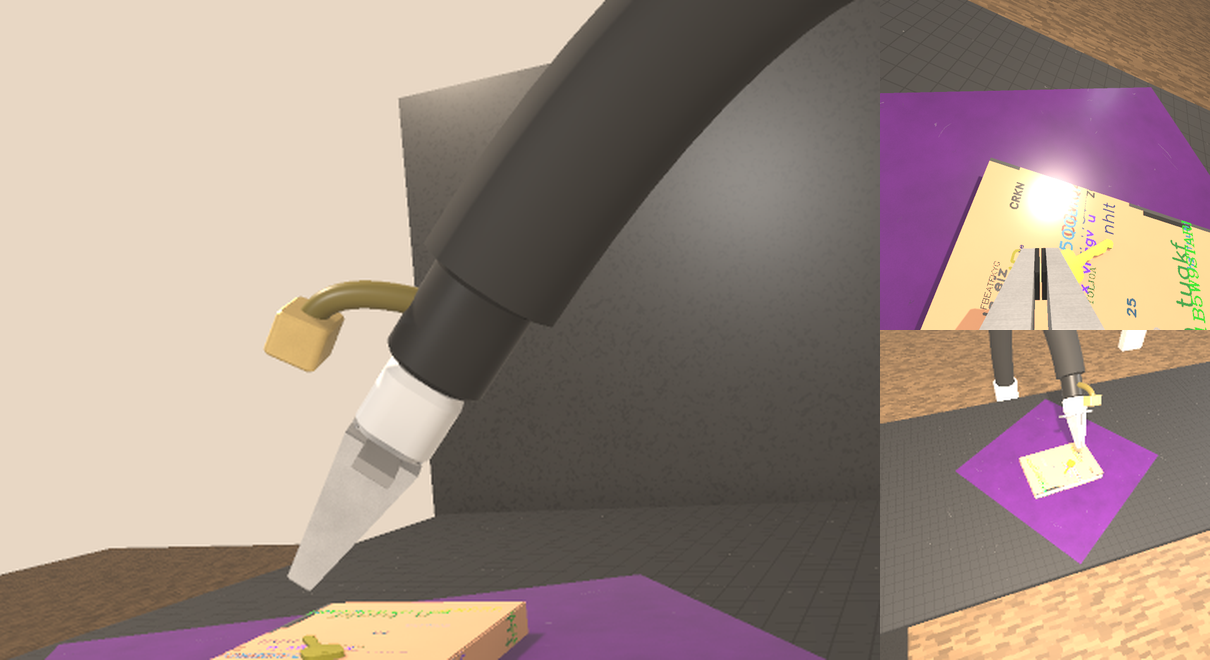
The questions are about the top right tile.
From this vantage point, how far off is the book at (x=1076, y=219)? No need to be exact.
approx. 18 cm
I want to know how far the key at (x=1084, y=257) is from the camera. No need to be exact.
approx. 16 cm
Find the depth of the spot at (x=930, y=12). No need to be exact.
approx. 28 cm
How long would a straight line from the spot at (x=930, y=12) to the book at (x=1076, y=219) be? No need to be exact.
approx. 30 cm
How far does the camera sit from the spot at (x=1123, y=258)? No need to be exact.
approx. 17 cm
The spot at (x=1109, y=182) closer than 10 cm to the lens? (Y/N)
N
